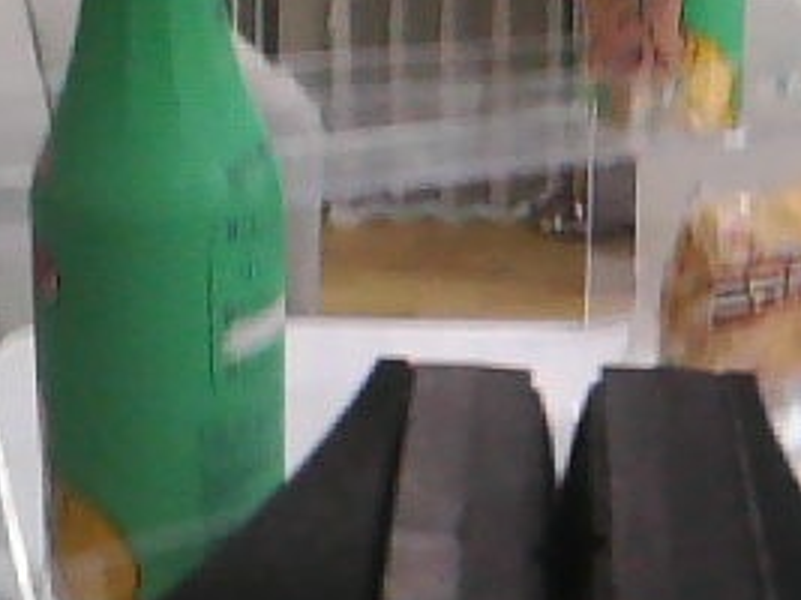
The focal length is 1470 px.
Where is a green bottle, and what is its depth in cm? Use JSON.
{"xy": [154, 190], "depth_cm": 37.2}
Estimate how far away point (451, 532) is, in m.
0.091
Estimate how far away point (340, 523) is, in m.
0.091
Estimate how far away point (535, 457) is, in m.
0.101
